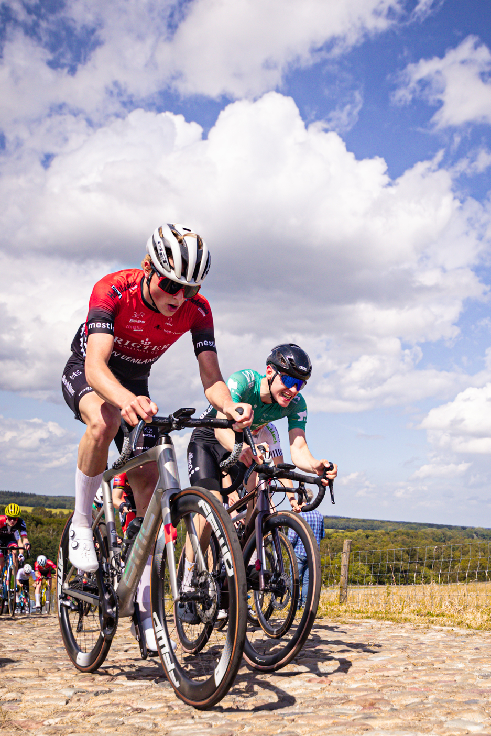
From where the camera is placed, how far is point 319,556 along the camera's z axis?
199 inches

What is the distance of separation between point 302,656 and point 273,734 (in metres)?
3.01

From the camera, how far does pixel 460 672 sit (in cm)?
546

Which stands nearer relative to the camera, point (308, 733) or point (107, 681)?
point (308, 733)

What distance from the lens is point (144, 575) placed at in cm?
440

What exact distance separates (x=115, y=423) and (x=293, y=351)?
2.02 meters

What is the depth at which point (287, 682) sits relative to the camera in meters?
4.85

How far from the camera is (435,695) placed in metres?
4.36

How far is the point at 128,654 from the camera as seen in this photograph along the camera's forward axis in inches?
255

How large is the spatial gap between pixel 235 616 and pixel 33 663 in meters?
3.31

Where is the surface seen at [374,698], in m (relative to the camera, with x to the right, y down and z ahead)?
(0.86, 2.18, 4.30)

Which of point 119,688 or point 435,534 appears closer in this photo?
point 119,688

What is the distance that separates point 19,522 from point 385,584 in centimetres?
903

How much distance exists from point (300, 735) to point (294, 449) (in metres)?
3.28

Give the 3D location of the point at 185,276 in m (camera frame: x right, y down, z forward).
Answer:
(-0.37, -0.53, 4.76)

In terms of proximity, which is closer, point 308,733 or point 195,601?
point 308,733

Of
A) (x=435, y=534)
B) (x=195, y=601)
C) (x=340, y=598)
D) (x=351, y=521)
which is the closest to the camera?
(x=195, y=601)

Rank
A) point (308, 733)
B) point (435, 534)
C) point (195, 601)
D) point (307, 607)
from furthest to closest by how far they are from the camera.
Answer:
point (435, 534) → point (307, 607) → point (195, 601) → point (308, 733)

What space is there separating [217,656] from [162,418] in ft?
8.15

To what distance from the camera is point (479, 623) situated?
10.3m

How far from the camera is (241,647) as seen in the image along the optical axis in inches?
140

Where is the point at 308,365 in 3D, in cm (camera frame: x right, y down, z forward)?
(57, 3, 640)

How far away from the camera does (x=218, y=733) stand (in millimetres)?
3333
